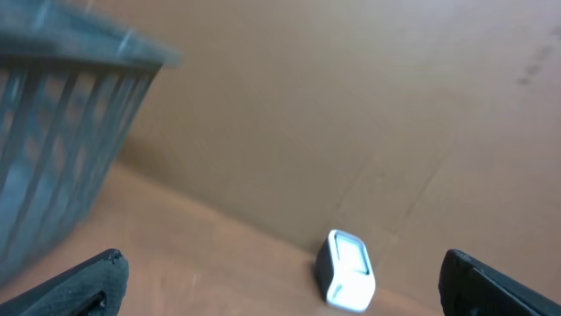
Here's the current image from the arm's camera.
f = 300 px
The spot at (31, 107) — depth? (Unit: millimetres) It's roughly 187 millimetres from the lens.
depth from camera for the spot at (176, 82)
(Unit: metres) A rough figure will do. Approximately 0.61 metres.
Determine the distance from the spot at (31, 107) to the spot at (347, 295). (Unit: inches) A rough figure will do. Close to 20 inches.
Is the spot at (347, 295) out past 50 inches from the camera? Nope
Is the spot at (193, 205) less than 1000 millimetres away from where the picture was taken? Yep
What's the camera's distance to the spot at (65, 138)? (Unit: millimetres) 242 millimetres.
